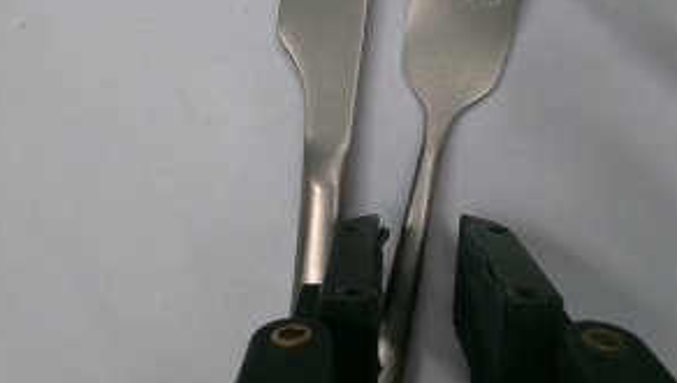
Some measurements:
1. Let me check the distance from the fork at [464, 45] to pixel [10, 210]. Measure in m. Digits only.
0.117
2. What's the camera depth reading for the fork at [464, 45] in m? Digits only.
0.111
3. how far away is pixel [209, 189] from the camera in this shot
Measure in m. Digits only.
0.120
4. At what distance from the camera does pixel [242, 344] appear in m? Digits only.
0.116
5. What depth does the camera see pixel [562, 5] at in m? Digits only.
0.109
